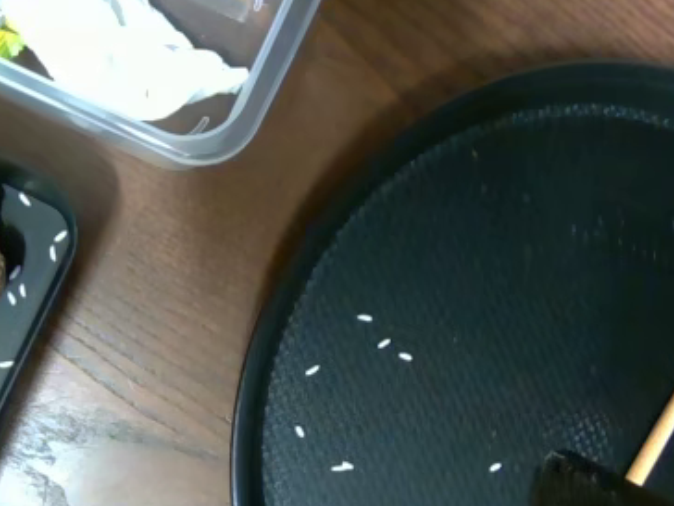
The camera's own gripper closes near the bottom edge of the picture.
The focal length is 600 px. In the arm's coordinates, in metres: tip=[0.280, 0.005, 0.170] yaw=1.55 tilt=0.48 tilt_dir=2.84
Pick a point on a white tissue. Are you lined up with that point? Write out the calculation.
White tissue: pixel (117, 56)
Where the gripper would land: (190, 349)
Offset right in the image ≈ -0.034 m
Offset up in the image ≈ 0.122 m
Image right, in the arm's axes = (cos(yaw), sin(yaw)) = (cos(1.55), sin(1.55)) = (0.021, 1.000)
Image up, in the arm's axes = (-sin(yaw), cos(yaw)) = (-1.000, 0.021)
Move = offset right * image right + offset up * image up = -0.034 * (0.021, 1.000) + 0.122 * (-1.000, 0.021) = (-0.123, -0.031) m
Goal = tip + move = (0.280, 0.005) + (-0.123, -0.031) = (0.157, -0.026) m
Length of the move = sqrt((-0.123)^2 + (-0.031)^2) = 0.127 m
Lined up (within 0.02 m)? 0.127 >= 0.02, so no
